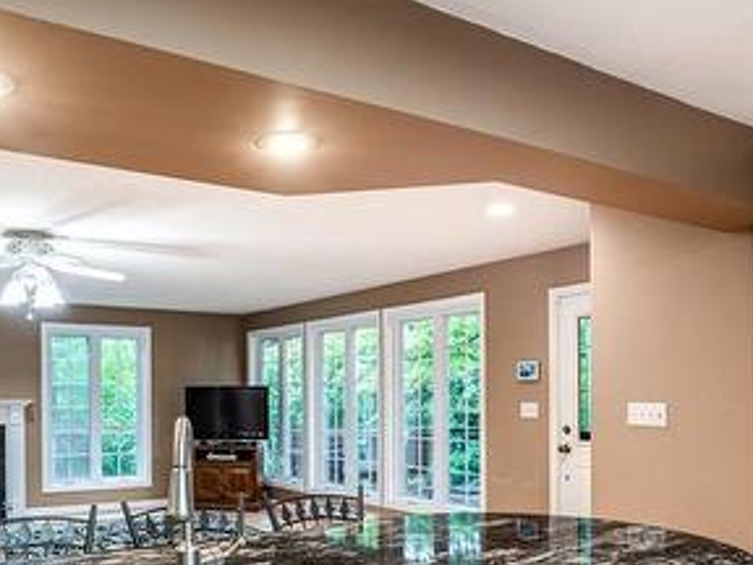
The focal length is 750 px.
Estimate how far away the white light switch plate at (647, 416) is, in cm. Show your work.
Opposite edges: (626, 414), (669, 415)
Actual span ≈ 21.0 cm
Apparent span = sqrt((669 - 626)^2 + (415 - 414)^2) = 43 px
Depth = focal length * actual span / apparent span = 750 * 21.0 / 43 = 366.3 cm
